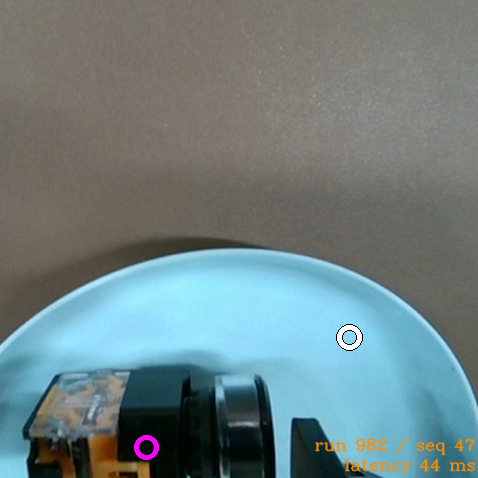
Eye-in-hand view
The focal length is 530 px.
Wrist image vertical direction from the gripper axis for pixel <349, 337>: up
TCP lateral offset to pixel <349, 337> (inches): right: 2.7
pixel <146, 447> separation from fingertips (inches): 1.0
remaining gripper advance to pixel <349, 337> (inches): 0.6
